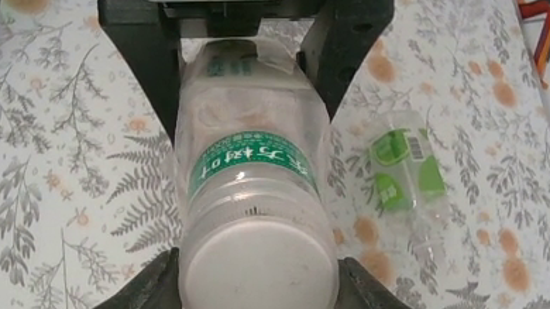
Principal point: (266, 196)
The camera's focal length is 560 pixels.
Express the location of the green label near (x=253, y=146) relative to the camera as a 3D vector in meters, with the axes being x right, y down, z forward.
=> (-0.004, -0.015, 0.165)
